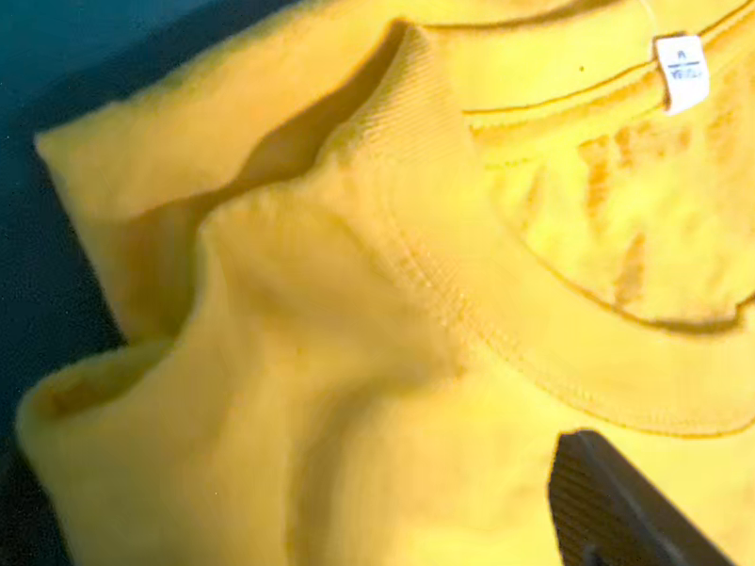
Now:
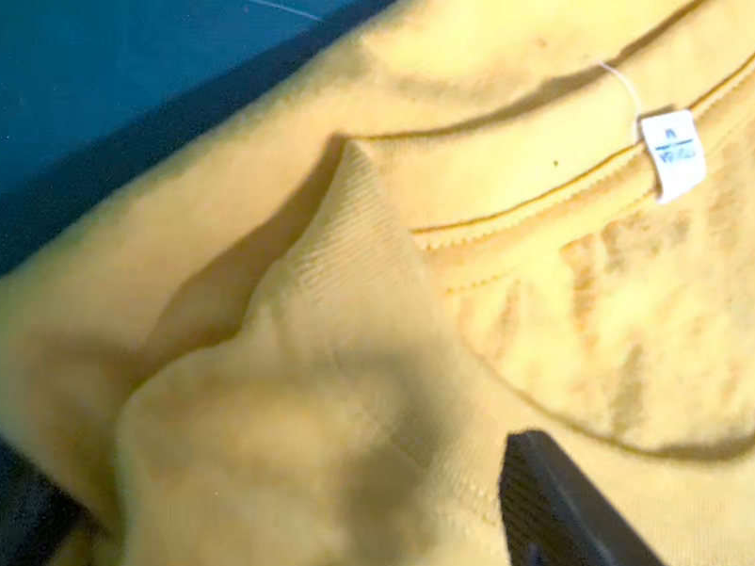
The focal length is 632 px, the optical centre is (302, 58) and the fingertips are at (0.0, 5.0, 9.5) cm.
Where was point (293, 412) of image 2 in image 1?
[350, 247]
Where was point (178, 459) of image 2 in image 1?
[246, 272]
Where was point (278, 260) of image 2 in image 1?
[343, 121]
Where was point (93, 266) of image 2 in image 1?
[192, 105]
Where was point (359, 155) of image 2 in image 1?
[418, 37]
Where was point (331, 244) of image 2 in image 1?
[393, 108]
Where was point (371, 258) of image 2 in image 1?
[425, 125]
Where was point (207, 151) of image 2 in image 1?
[289, 20]
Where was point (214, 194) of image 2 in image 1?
[294, 58]
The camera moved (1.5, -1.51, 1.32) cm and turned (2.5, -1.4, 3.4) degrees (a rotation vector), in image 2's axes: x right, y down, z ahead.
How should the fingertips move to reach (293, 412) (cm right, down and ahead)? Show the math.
Match in image 1: (350, 247)
Lens distortion: small
Without the rotation = (350, 247) rotated by (-2.5, 1.4, -3.4) degrees = (378, 274)
Shift in y = 274 − 412 = -138 px
Pixels from centre = 274 − 58 = 216 px
Depth = (focal length × move down − pixels from centre × move ahead) ÷ shift = (632 × (-1.51) − 216 × 1.32) ÷ (-138) = (-954.32 − 285.12) ÷ (-138) = -1239.44 ÷ (-138) = 9.0 cm
Right of the camera ≈ -0.1 cm
Down from the camera ≈ 4.7 cm
Offset = (right, down, depth) − fingertips = (-0.1, 4.7, 9.0) − (0.0, 5.0, 9.5) = (-0.1, -0.3, -0.5) cm
If I closed now, would that point be between the fingertips? yes
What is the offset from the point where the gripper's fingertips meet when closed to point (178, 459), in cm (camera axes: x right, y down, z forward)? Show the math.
Match in image 1: (246, 272)
Lens distortion: small
Without the rotation = (246, 272) rotated by (-2.5, 1.4, -3.4) degrees = (275, 305)
Shift in y = 305 − 459 = -154 px
Pixels from centre = 305 − 58 = 247 px
Depth = (focal length × move down − pixels from centre × move ahead) ÷ shift = (632 × (-1.51) − 247 × 1.32) ÷ (-154) = (-954.32 − 326.04) ÷ (-154) = -1280.36 ÷ (-154) = 8.3 cm
Right of the camera ≈ -1.6 cm
Down from the camera ≈ 4.9 cm
Offset = (right, down, depth) − fingertips = (-1.6, 4.9, 8.3) − (0.0, 5.0, 9.5) = (-1.6, -0.1, -1.2) cm
If I closed now, would that point be between the fingertips? yes
